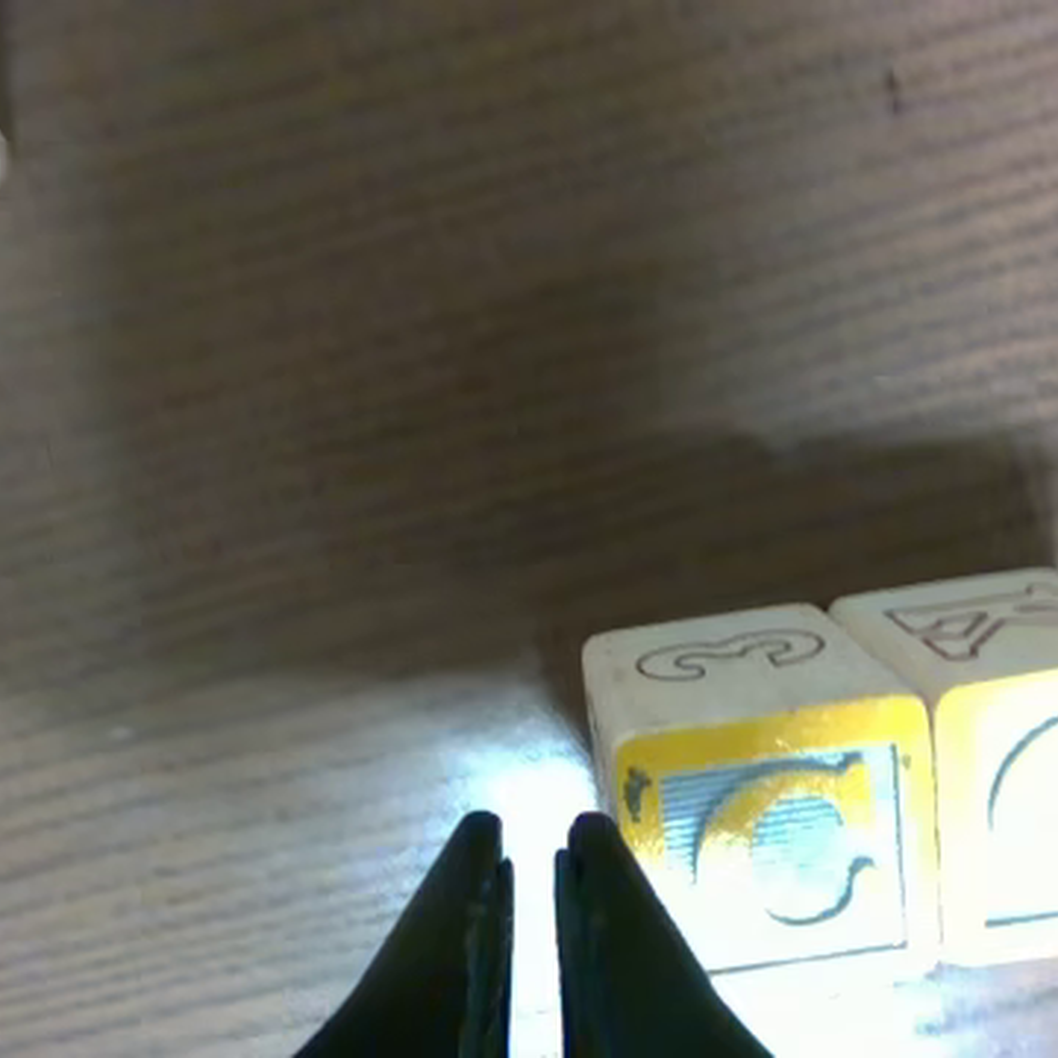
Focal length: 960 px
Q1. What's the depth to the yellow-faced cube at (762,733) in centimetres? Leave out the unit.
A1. 8.7

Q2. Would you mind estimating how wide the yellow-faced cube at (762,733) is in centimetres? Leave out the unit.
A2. 2.9

